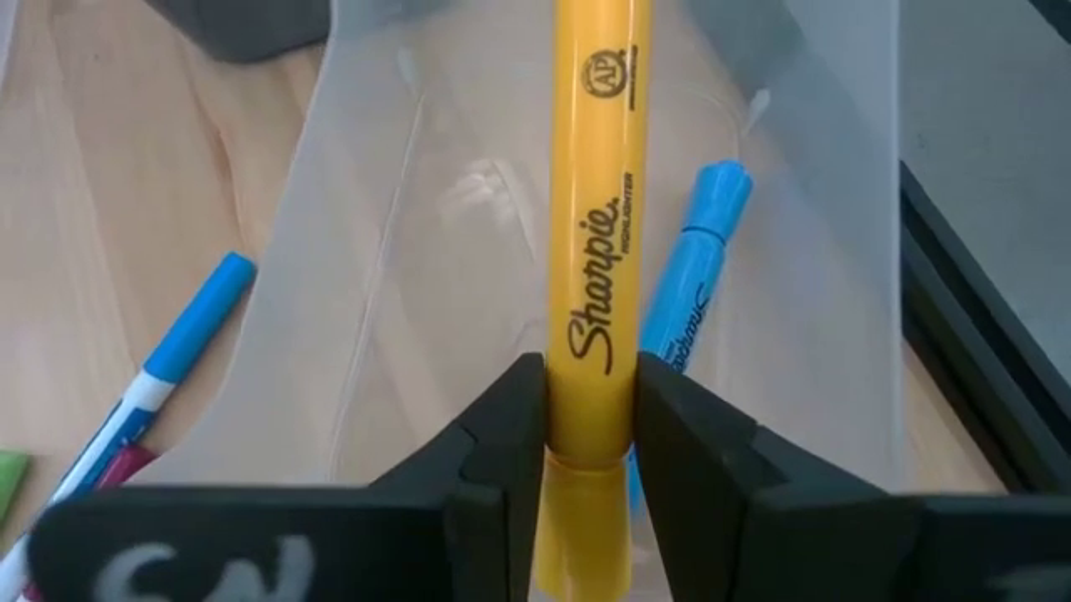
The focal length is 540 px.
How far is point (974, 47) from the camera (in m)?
1.129
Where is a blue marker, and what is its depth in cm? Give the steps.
Pixel: (720, 193)
Opposite edges: (672, 253), (721, 271)
Apparent size = √((721 - 672)² + (271 - 253)²) = 52 px
Actual size ≈ 1.6 cm
Depth = focal length × actual size / apparent size = 540 × 1.6 / 52 = 16.6 cm
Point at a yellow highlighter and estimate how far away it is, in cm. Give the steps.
Pixel: (599, 25)
Opposite edges: (550, 298), (638, 301)
Apparent size = √((638 - 550)² + (301 - 298)²) = 88 px
Actual size ≈ 1.6 cm
Depth = focal length × actual size / apparent size = 540 × 1.6 / 88 = 9.8 cm
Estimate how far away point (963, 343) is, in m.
0.162
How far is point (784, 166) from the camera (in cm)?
19.4
